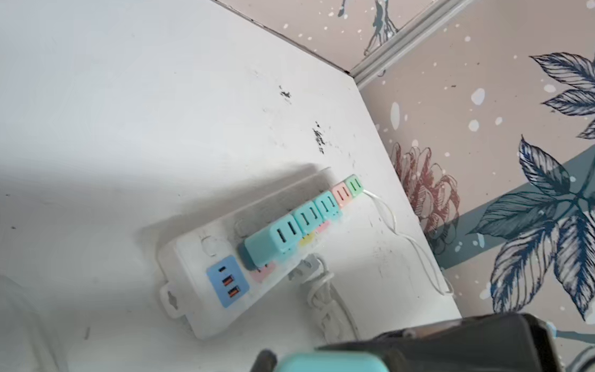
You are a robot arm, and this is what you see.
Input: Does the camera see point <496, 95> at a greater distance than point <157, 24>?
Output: yes
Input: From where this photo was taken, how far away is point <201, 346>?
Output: ~0.310 meters
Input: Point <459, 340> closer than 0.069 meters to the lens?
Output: no
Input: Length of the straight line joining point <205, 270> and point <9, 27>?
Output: ~0.248 meters
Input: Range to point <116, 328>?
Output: ~0.272 meters
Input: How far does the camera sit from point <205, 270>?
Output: ~0.308 meters
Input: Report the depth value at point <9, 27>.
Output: ~0.311 meters
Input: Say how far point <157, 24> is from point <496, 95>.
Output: ~0.665 meters
